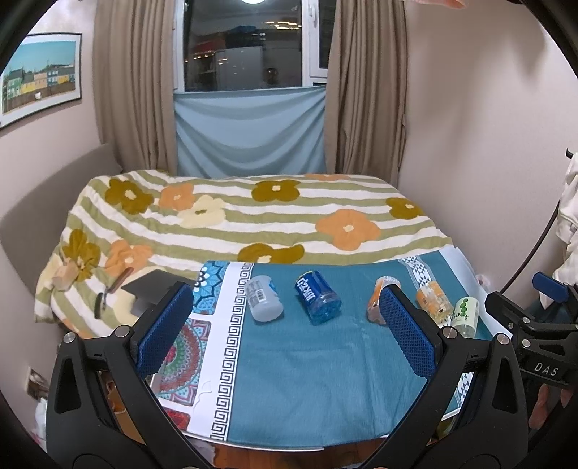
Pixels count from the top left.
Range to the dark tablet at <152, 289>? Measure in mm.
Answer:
578 millimeters.
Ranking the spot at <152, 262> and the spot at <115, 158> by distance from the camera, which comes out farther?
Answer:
The spot at <115, 158>.
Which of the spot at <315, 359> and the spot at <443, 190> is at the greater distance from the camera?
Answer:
The spot at <443, 190>.
